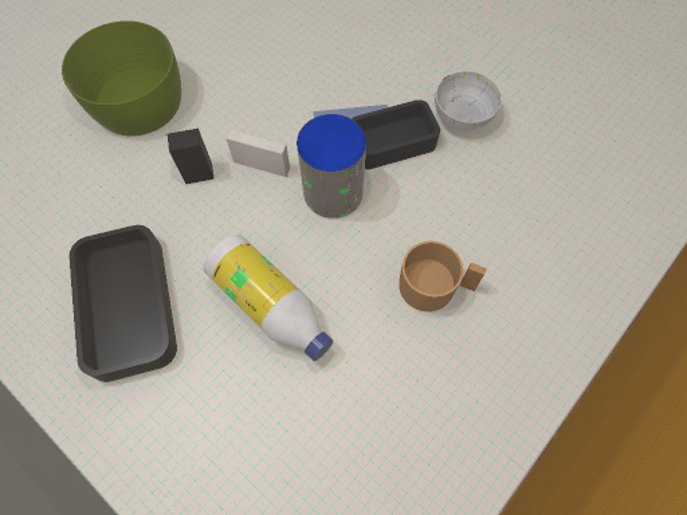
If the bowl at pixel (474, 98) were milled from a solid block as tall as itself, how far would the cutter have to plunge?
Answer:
3.6 cm
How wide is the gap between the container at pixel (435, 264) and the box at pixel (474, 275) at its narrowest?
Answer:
0.6 cm
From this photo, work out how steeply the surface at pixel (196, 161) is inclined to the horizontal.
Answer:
90°
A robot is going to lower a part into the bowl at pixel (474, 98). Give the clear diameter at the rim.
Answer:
8.0 cm
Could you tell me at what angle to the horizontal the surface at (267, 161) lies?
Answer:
90°
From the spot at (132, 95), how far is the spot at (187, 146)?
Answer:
18.5 cm
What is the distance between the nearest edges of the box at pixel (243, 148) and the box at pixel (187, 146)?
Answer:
2.7 cm
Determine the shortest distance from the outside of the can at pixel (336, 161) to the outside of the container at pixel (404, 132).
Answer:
1.5 cm
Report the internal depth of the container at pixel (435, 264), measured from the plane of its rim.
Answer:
4.2 cm
